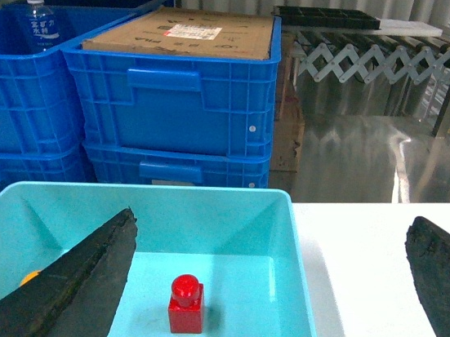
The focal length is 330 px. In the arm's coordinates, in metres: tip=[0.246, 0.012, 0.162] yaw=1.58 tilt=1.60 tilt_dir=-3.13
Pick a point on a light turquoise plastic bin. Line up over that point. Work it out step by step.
Light turquoise plastic bin: pixel (298, 271)
Going straight down, the gripper lands: below the picture
Error right in the picture ≈ 0.039 m
Error up in the picture ≈ 0.117 m
Picture right, in the arm's axes = (cos(yaw), sin(yaw)) = (cos(1.58), sin(1.58)) = (-0.009, 1.000)
Picture up, in the arm's axes = (-sin(yaw), cos(yaw)) = (-1.000, -0.009)
Move = error right × picture right + error up × picture up = 0.039 × (-0.009, 1.000) + 0.117 × (-1.000, -0.009) = (-0.117, 0.038) m
Target = tip + move = (0.246, 0.012) + (-0.117, 0.038) = (0.129, 0.050) m
Length of the move = √((-0.117)² + 0.038²) = 0.123 m
Lined up before the move (within 0.02 m)? 0.123 ≥ 0.02, so no
